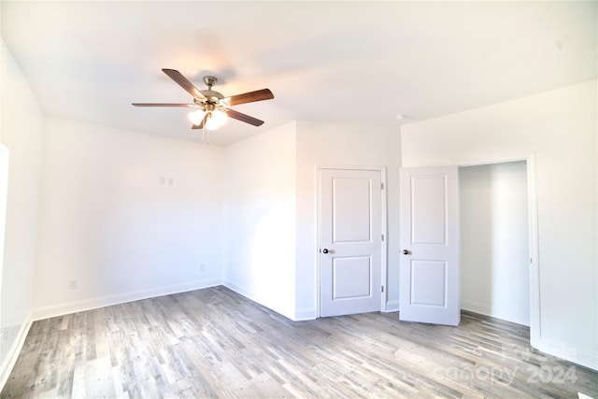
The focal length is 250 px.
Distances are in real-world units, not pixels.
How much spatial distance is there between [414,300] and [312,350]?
1633 mm

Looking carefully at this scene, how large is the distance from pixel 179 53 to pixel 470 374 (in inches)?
147

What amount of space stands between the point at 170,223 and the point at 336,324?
330cm

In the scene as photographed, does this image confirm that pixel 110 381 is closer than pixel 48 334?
Yes

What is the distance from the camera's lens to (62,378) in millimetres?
2264

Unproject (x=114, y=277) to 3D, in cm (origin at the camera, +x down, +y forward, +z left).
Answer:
(124, 403, 292)

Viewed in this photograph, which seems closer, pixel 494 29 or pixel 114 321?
pixel 494 29

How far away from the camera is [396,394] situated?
82.2 inches

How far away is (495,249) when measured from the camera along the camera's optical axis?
3.59 meters

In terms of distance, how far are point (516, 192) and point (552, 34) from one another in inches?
88.7

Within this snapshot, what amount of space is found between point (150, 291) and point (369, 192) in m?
3.98

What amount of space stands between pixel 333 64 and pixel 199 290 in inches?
174

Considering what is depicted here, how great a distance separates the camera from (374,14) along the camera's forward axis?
1.60 meters

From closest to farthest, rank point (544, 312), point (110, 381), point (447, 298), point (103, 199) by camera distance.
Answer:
point (110, 381) → point (544, 312) → point (447, 298) → point (103, 199)

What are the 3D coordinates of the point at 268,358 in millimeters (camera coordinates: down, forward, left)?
(1625, 2607, 311)

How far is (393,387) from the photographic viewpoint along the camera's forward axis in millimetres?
2176

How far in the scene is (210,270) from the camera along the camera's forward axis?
5023 mm

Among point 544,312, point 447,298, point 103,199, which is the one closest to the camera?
point 544,312

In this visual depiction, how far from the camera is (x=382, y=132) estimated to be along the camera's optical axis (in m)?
3.84

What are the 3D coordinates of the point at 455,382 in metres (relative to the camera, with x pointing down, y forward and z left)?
(1.60, 2.23, -1.37)

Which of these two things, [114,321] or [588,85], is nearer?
[588,85]

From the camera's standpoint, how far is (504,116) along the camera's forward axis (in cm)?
300

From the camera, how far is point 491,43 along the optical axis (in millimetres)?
1881
